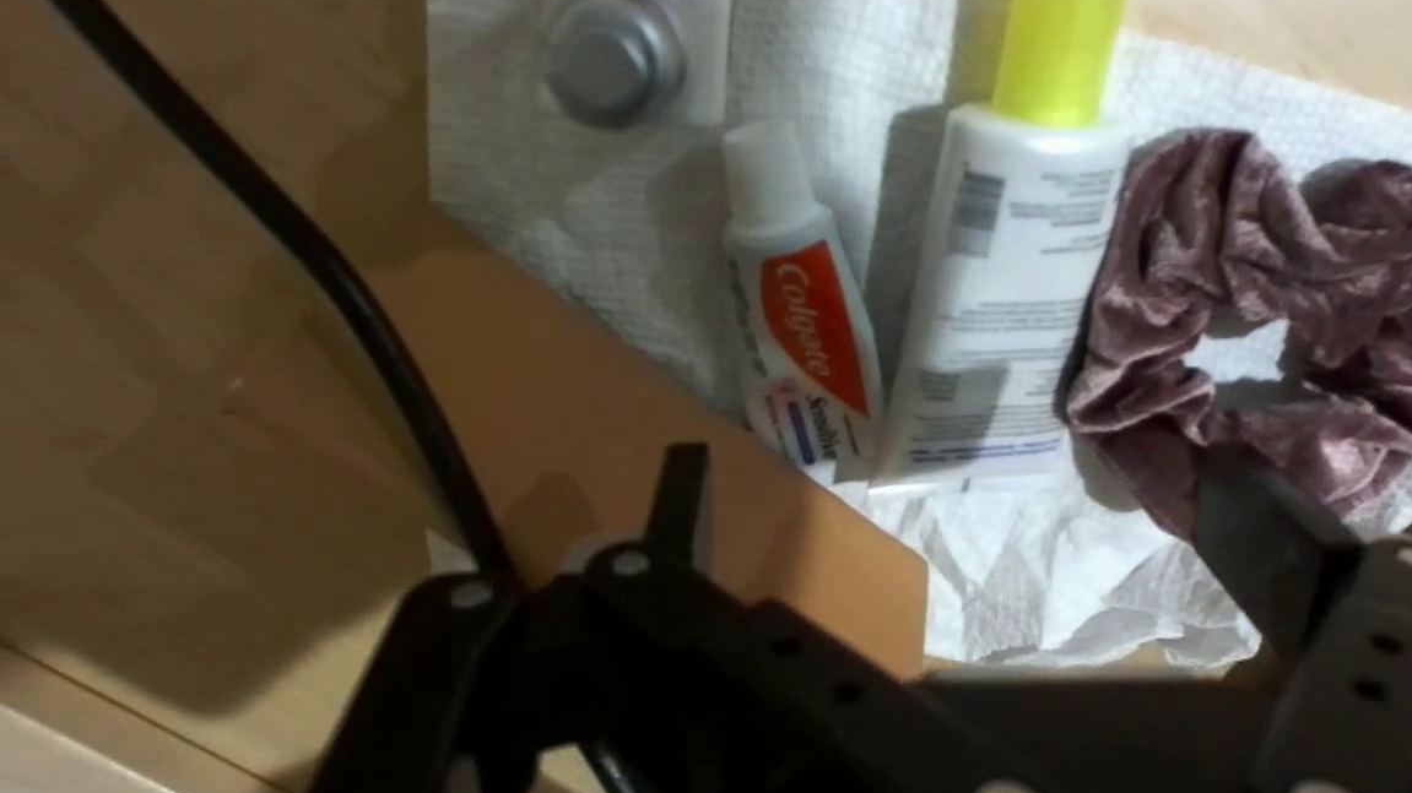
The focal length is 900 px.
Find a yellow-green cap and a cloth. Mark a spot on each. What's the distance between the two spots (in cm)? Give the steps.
Yellow-green cap: pixel (1065, 9), depth ≈ 17.2 cm
Cloth: pixel (1065, 585), depth ≈ 25.2 cm
Difference across the image ≈ 13.0 cm
Depth difference = 25.2 − 17.2 = 8.0 cm
Straight-line distance = √(difference across the image² + depth difference²) = √(13.0² + 8.0²) = 15.3 cm
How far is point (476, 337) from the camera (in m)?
0.206
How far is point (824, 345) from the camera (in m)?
0.208
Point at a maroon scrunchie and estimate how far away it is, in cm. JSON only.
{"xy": [1365, 260], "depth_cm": 19.1}
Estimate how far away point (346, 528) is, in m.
0.244
